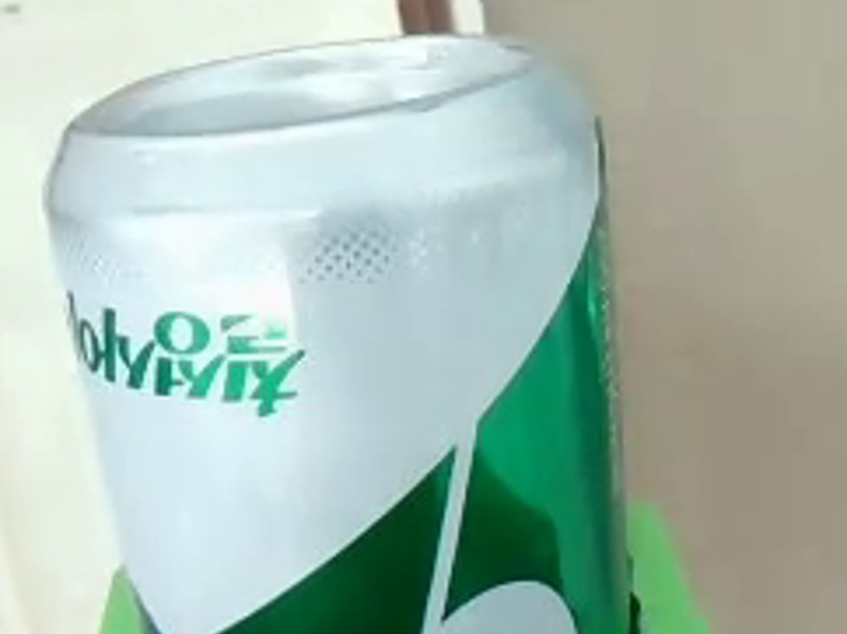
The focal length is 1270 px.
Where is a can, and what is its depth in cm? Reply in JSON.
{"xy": [334, 271], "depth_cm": 9.7}
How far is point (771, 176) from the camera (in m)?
0.477
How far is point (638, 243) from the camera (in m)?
0.489
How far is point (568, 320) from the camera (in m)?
0.107
